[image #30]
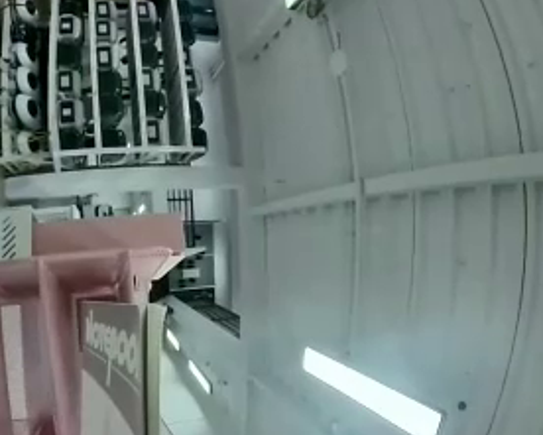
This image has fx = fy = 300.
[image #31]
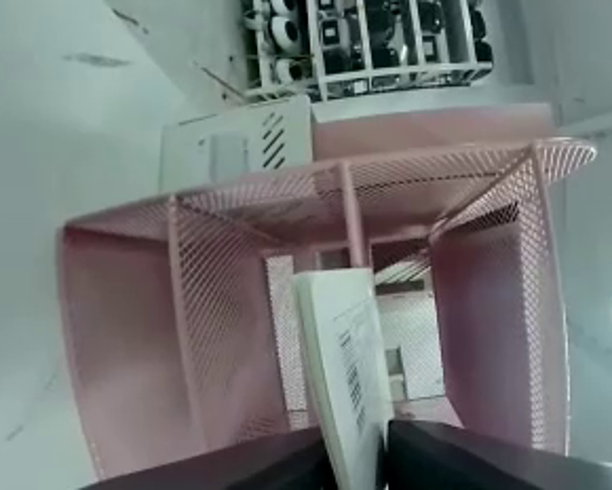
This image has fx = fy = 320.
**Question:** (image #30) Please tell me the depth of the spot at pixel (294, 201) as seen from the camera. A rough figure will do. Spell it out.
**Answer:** Two hundred ninety-eight centimetres

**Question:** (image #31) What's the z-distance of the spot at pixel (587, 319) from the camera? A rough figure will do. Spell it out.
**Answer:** Two hundred twenty-four centimetres

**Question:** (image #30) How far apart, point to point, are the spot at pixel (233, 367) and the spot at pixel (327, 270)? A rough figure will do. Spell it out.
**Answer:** Two hundred forty-seven centimetres

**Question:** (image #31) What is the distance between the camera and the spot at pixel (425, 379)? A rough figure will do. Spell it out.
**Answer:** Four hundred forty centimetres

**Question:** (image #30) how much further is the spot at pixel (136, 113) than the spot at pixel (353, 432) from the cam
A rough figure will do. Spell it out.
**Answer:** Forty-eight centimetres

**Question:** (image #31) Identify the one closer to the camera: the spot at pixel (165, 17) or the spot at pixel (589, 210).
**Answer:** The spot at pixel (165, 17)

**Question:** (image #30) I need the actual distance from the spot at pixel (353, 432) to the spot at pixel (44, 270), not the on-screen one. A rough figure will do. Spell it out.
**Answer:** Two hundred eighty-eight centimetres

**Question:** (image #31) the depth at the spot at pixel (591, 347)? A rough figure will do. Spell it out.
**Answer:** Two hundred eight centimetres

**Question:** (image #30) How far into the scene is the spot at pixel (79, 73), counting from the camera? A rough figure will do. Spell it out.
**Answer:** Two hundred fifty-seven centimetres

